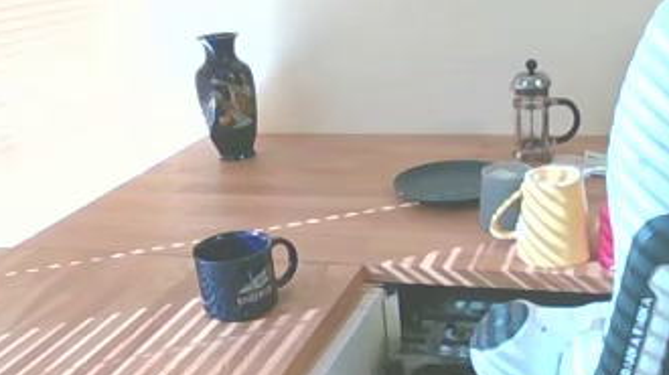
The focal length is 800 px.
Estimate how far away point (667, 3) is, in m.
0.604
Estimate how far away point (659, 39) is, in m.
0.600
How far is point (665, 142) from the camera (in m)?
0.616
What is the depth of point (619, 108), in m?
0.649
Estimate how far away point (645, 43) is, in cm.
61.5
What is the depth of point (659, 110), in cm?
60.9
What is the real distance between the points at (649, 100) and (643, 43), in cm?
4.5
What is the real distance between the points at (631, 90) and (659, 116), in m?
0.034
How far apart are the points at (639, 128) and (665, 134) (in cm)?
2.2
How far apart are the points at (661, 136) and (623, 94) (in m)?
0.051
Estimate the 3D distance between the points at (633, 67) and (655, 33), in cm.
3.4
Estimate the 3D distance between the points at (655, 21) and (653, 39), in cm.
1.4
